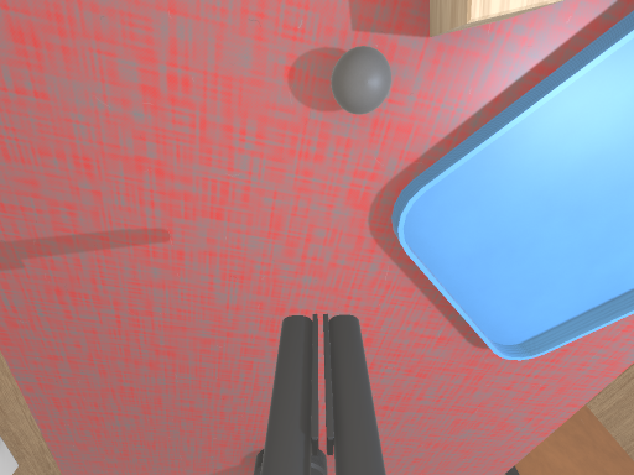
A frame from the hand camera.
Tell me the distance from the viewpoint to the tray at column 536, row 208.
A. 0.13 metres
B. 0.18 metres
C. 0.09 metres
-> B.
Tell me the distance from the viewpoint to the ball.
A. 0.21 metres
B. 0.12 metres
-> B.
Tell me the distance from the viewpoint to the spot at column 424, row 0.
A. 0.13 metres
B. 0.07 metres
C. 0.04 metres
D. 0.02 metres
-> A.
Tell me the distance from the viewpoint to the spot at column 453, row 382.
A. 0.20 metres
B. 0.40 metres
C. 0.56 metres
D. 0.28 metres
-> D.
